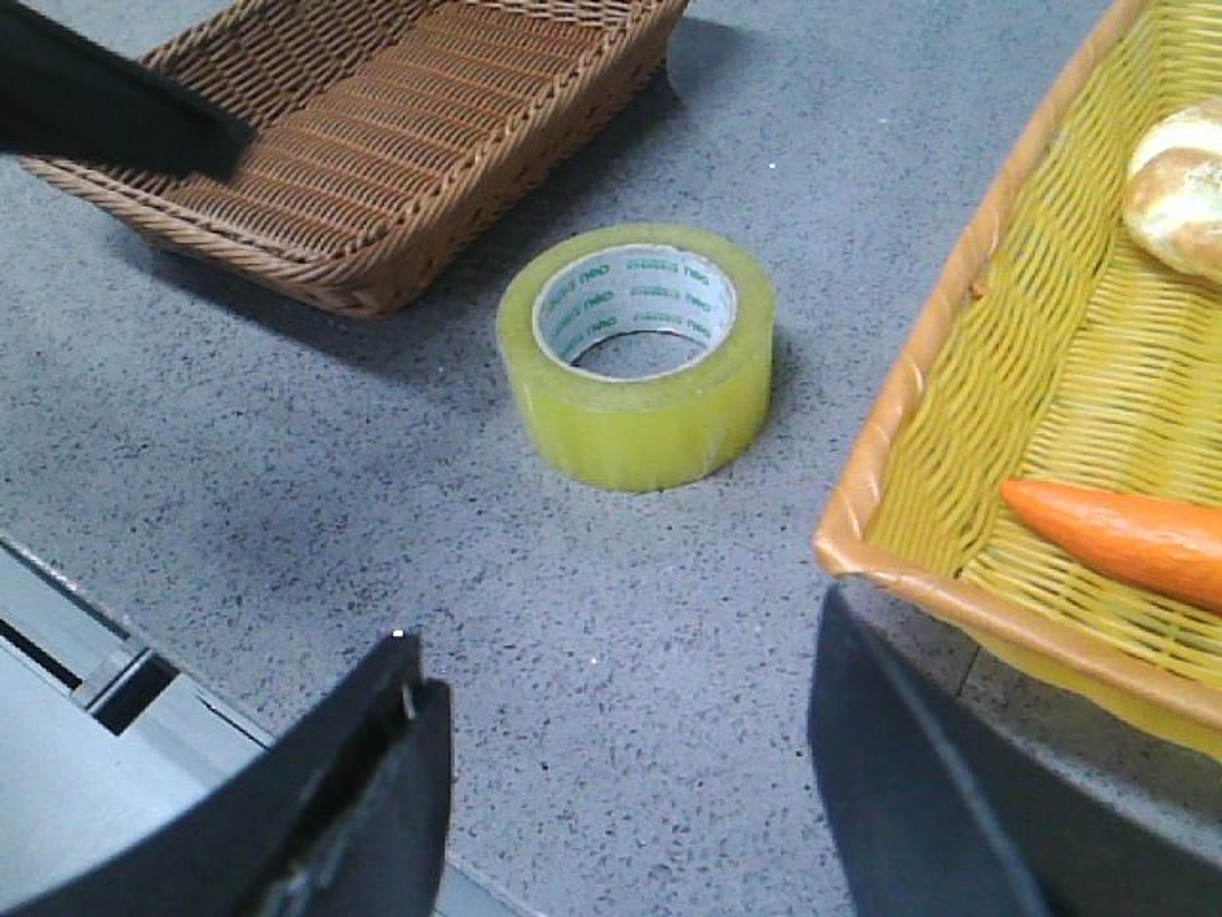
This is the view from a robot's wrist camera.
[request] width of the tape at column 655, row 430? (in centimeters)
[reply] Somewhere near 10.3 cm.
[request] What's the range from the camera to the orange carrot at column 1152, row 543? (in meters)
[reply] Close to 0.295 m.
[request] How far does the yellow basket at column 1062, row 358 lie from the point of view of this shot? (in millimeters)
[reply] The yellow basket at column 1062, row 358 sits about 381 mm away.
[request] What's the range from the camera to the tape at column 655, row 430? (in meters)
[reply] Its depth is about 0.348 m.
